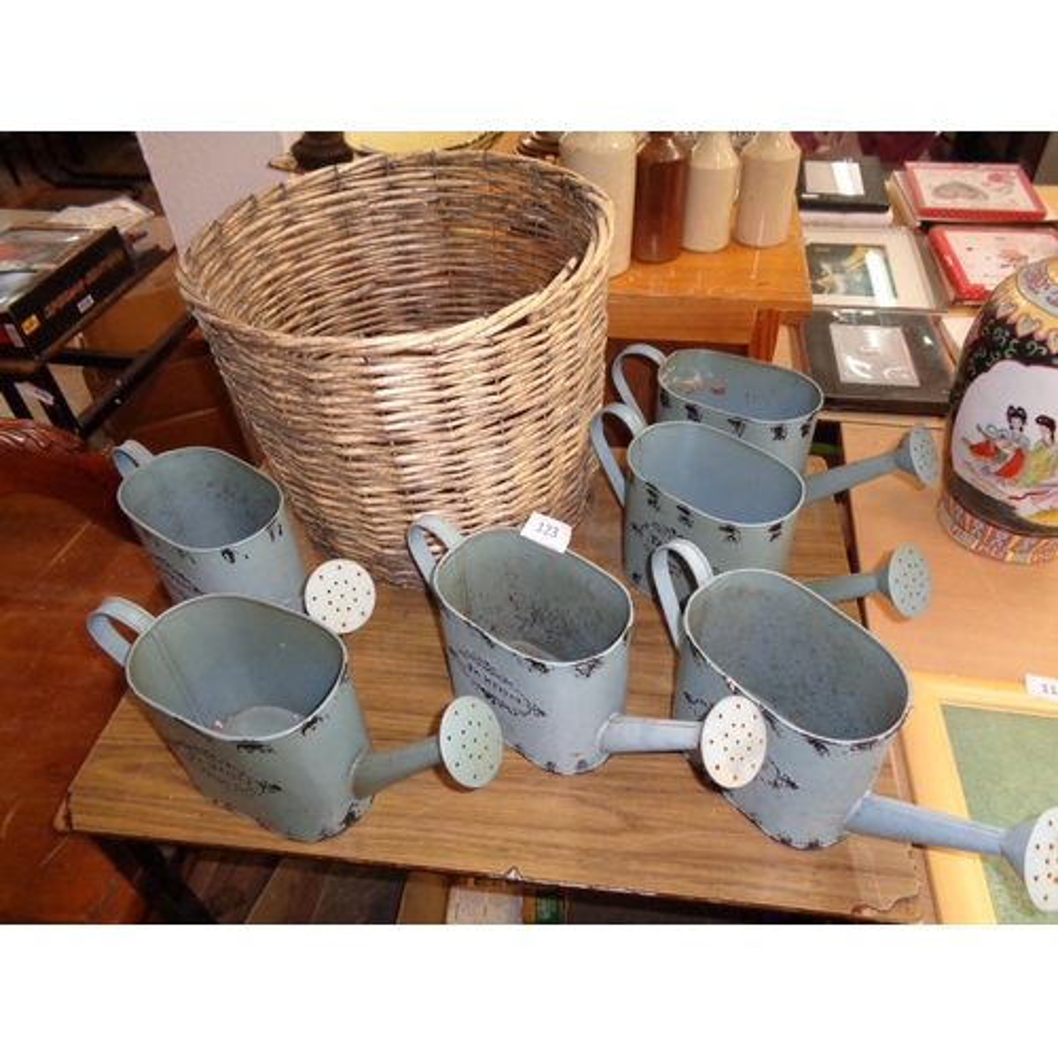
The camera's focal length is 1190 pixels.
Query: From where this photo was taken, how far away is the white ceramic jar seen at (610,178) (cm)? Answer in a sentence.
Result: The camera sees the white ceramic jar seen at (610,178) at a depth of 136 cm.
